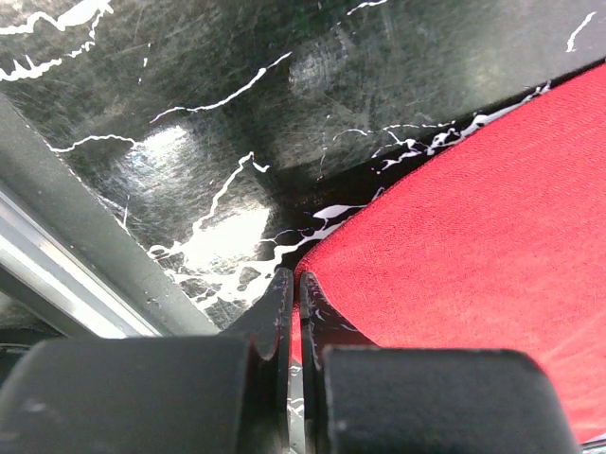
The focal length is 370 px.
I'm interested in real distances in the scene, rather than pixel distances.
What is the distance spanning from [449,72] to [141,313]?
199 millimetres

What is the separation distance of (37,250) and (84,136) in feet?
0.218

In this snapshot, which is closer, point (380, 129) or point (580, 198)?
point (380, 129)

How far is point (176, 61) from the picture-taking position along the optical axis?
0.120m

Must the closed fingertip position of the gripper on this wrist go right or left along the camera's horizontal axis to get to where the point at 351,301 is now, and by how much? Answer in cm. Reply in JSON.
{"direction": "right", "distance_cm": 2.8}

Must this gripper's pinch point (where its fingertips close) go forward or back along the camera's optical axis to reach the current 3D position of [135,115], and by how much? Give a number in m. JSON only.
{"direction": "back", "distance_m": 0.022}

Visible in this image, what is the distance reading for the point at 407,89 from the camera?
0.458 ft

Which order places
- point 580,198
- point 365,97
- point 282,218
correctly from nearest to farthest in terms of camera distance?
point 365,97, point 282,218, point 580,198

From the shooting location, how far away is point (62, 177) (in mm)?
146

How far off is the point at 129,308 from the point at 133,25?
0.495ft

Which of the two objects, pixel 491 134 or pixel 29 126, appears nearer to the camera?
pixel 29 126

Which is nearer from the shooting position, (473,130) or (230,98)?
(230,98)

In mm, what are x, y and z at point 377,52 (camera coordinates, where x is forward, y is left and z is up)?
(129, -26, 63)

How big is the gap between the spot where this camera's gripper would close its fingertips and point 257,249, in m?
0.034

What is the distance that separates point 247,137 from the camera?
140 millimetres

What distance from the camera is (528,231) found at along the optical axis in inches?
7.77

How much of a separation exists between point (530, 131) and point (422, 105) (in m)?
0.054

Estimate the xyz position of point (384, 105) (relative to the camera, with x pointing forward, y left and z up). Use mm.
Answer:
(142, -31, 48)

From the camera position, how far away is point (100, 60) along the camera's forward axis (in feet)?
0.378

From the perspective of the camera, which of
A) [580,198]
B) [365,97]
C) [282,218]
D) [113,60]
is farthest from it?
[580,198]

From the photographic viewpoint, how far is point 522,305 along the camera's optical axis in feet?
0.790

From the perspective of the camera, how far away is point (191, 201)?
15.2 cm

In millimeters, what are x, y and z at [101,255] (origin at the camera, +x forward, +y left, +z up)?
(181, 100, -13)

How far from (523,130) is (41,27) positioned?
18.0 cm

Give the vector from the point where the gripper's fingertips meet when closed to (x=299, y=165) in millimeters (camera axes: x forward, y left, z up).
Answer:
(2, 0, 46)

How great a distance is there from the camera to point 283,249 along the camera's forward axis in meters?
0.177

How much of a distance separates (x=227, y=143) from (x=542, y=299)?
0.737 feet
